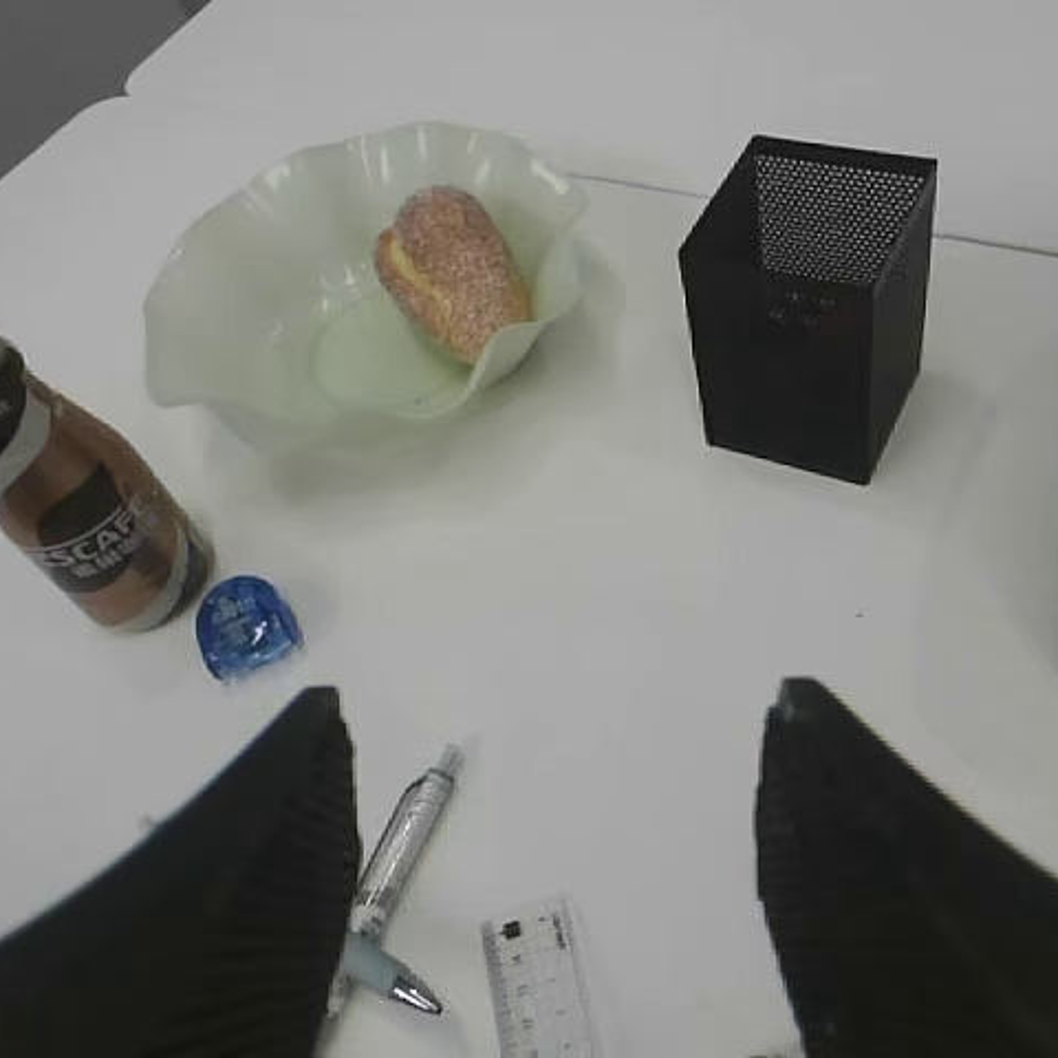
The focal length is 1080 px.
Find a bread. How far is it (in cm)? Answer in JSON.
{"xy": [452, 270], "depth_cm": 49.2}
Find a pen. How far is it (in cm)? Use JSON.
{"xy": [389, 849], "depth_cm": 37.8}
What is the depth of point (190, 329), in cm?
53.0
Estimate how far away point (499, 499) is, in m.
0.476
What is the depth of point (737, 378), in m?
0.427
